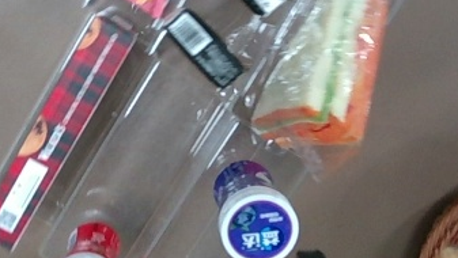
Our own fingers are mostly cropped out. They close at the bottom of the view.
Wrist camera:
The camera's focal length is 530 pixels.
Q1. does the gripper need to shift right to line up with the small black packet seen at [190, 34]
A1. yes

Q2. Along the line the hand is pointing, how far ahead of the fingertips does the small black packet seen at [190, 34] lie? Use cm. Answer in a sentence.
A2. Counting only the direction the gripper points, the small black packet seen at [190, 34] is ahead of the jaw tips by 28.2 cm.

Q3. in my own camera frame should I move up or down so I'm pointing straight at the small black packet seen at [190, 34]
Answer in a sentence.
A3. To aim directly at the small black packet seen at [190, 34], the end effector must shift, in its own camera frame, up.

